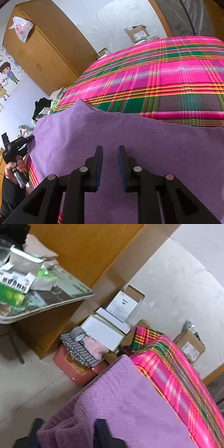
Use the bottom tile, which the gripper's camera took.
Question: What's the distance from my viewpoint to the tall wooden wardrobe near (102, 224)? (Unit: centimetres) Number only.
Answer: 77.1

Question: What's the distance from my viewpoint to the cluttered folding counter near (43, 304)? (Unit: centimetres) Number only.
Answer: 48.2

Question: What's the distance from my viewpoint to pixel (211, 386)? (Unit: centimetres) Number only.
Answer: 157.7

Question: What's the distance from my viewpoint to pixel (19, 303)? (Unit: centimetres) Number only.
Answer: 38.5

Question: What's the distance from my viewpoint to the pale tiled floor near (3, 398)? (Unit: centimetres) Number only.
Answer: 73.9

